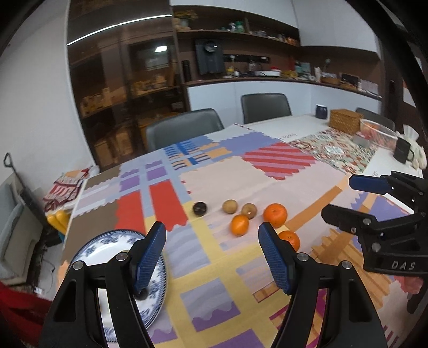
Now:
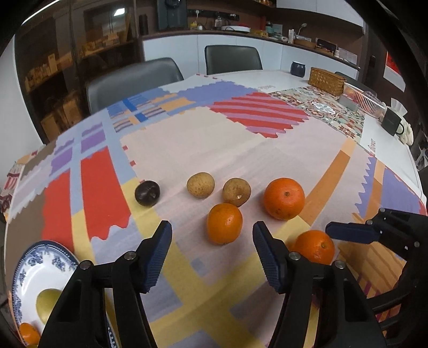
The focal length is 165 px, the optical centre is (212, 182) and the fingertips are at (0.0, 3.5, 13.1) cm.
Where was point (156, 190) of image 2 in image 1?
[205, 208]
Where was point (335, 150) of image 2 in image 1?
[329, 186]
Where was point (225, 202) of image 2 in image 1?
[242, 215]
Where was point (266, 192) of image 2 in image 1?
[264, 210]
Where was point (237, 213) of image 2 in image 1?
[245, 219]
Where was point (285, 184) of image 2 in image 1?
[275, 206]
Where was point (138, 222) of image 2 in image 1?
[192, 223]
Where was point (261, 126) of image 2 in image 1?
[275, 172]
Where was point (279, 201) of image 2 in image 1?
[269, 215]
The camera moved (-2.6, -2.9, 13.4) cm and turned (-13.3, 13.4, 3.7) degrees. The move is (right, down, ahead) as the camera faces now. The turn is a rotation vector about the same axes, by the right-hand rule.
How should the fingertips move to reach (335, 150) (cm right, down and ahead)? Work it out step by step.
Match in image 1: (329, 186)
Lens distortion: large, but it has little effect on this depth
Corrected for the turn = (329, 186) rotated by (13.3, -13.4, -3.7) degrees = (279, 143)
Parallax in x = 279 - 335 = -56 px
Pixels from centre = 279 - 212 = 67 px
Depth = (focal length * move right - pixels from centre * move ahead) / parallax = (165 * (-2.6) - 67 * 13.4) / (-56) = (-429 - 897.8) / (-56) = -1326.8 / (-56) = 23.7 cm
Right of the camera ≈ 22.6 cm
Down from the camera ≈ -5.8 cm
Offset = (right, down, depth) - fingertips = (22.6, -5.8, 23.7) - (0.0, 3.5, 13.1) = (22.6, -9.3, 10.6) cm
If I closed now, would that point be between the fingertips? no
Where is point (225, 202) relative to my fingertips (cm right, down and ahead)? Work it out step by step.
Match in image 1: (242, 215)
Lens distortion: too large to triangulate
Depth ≈ 15.7 cm
Right of the camera = (x - centre x) * depth / focal length = (225 - 212) * 15.7 / 165 = 1.2 cm
Down from the camera = (y - centre y) * depth / focal length = (202 - 182) * 15.7 / 165 = 1.9 cm
Offset = (right, down, depth) - fingertips = (1.2, 1.9, 15.7) - (0.0, 3.5, 13.1) = (1.2, -1.6, 2.6) cm
If I closed now, would that point be between the fingertips? no
